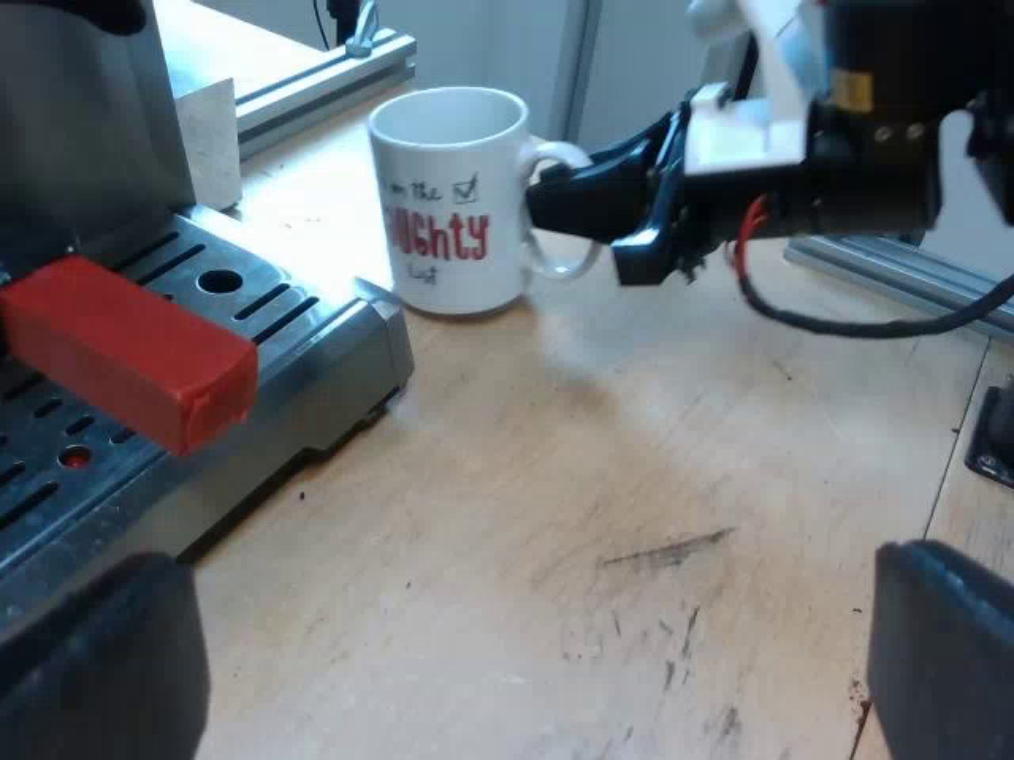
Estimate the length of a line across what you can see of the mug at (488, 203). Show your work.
Actual span ≈ 11.5 cm
Endpoints: (469, 87), (505, 303)
Span in the image = √((505 - 469)² + (303 - 87)²) = 219 px
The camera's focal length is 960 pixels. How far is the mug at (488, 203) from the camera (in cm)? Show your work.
Distance = focal length × actual span / span in the image = 960 × 11.5 / 219 = 50.4 cm
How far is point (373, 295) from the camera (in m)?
0.43
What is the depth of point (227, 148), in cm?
54.9
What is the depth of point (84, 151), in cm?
40.4
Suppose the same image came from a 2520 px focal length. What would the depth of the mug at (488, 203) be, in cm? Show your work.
Distance = focal length × actual span / span in the image = 2520 × 11.5 / 219 = 132.3 cm
